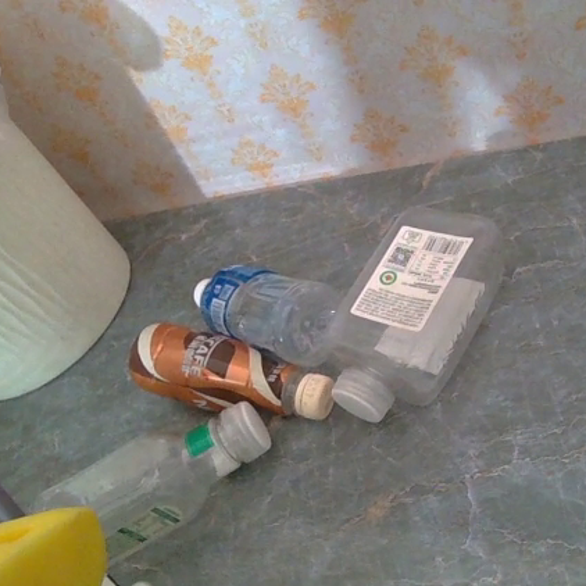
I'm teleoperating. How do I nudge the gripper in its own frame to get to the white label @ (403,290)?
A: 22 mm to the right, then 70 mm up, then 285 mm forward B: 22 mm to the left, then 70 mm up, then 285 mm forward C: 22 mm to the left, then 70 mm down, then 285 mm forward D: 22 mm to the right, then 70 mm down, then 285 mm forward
D: 22 mm to the right, then 70 mm down, then 285 mm forward
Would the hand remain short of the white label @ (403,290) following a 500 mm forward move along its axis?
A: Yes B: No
B: No
